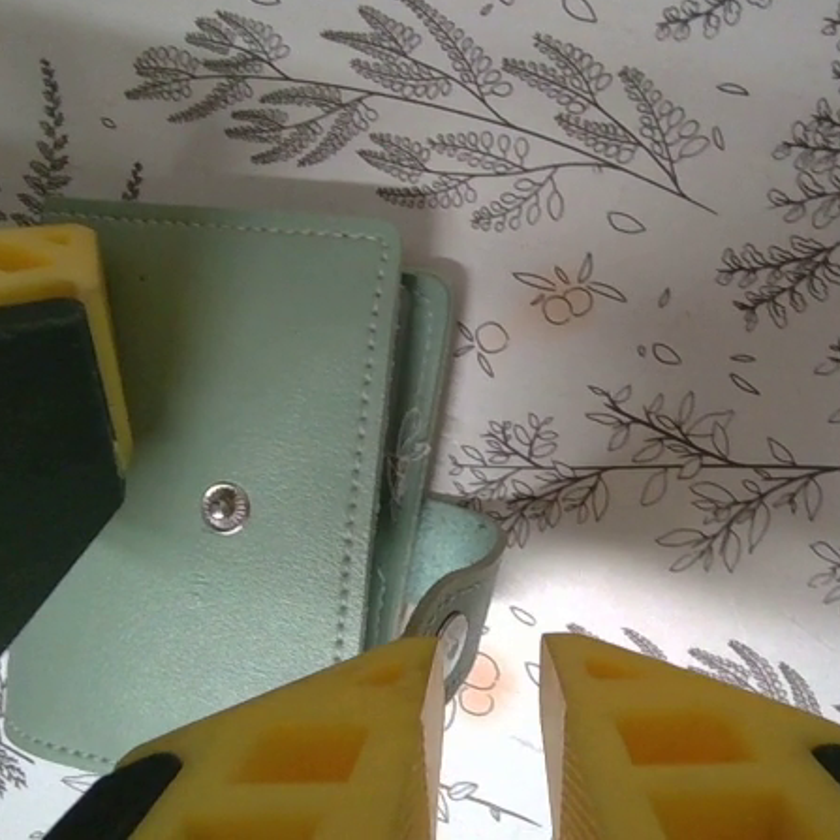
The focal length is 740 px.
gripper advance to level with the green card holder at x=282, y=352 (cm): 5
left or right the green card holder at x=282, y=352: left
